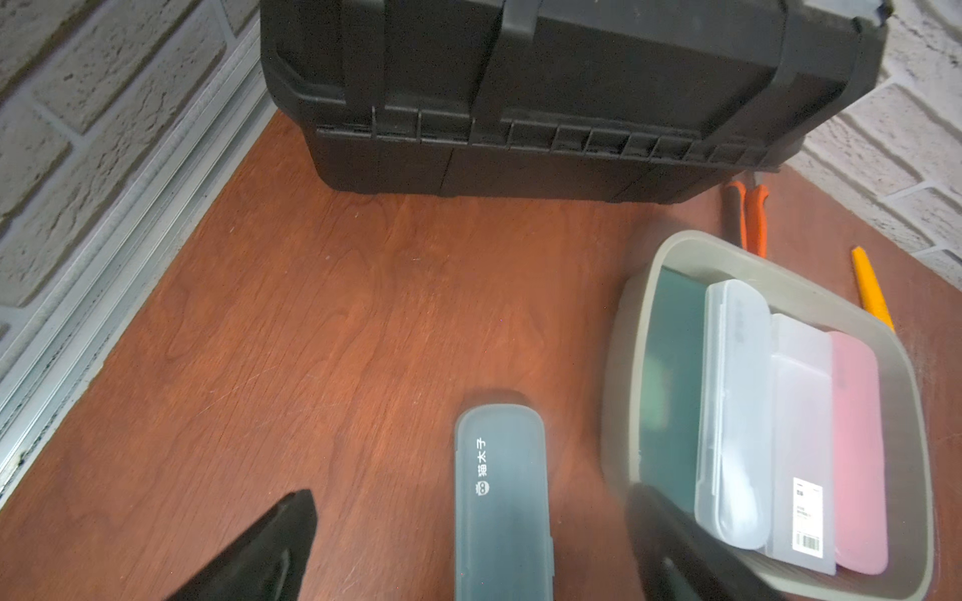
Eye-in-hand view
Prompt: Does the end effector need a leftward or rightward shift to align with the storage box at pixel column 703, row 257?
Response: right

